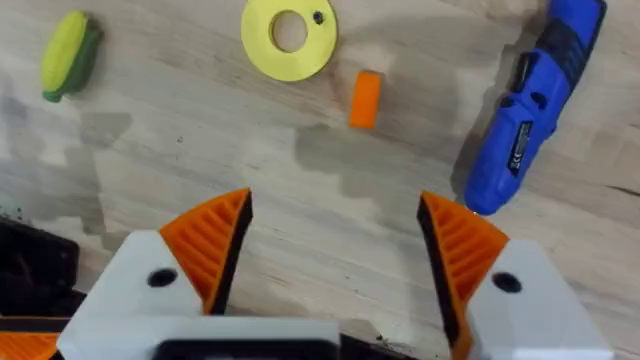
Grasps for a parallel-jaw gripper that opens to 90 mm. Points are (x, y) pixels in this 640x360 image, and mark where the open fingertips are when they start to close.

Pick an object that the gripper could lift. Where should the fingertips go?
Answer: [[340, 94], [389, 101]]

